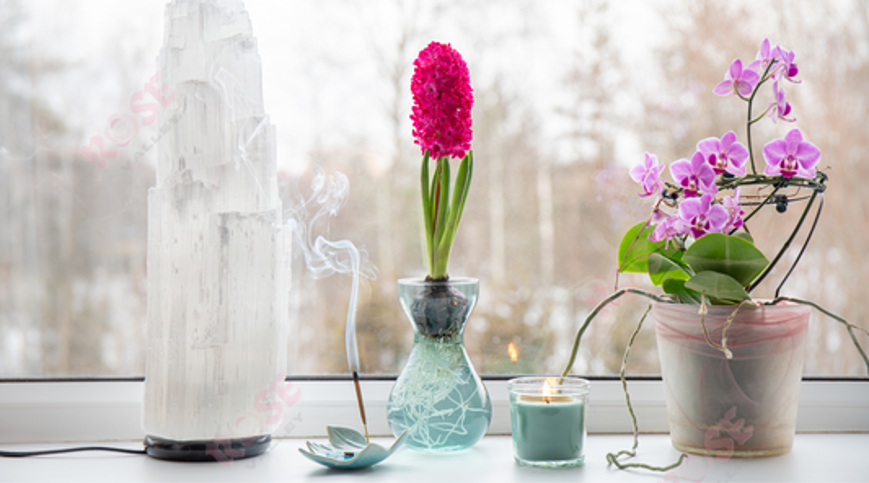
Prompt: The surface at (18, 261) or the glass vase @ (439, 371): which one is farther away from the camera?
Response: I think the surface at (18, 261).

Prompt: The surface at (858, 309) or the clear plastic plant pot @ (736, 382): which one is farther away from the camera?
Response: I think the surface at (858, 309).

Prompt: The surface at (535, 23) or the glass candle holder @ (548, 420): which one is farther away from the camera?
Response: I think the surface at (535, 23).

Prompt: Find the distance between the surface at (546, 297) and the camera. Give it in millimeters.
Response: Estimated at 974 mm.

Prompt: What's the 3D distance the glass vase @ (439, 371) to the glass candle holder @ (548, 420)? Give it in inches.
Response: I'd say 4.2 in.

